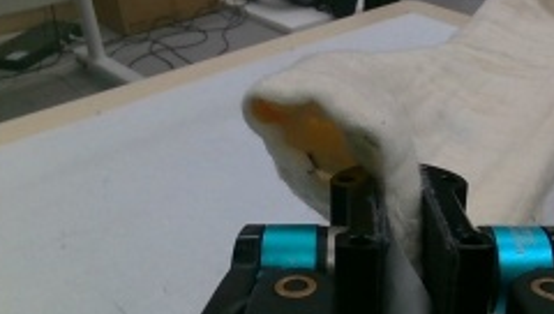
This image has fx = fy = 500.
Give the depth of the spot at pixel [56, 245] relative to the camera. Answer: ~0.30 metres
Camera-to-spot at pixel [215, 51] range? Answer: ~2.23 metres
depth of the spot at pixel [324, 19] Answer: ~2.43 metres
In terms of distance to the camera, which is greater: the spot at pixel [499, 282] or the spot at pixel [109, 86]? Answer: the spot at pixel [109, 86]
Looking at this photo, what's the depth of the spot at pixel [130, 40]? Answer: ~2.36 metres
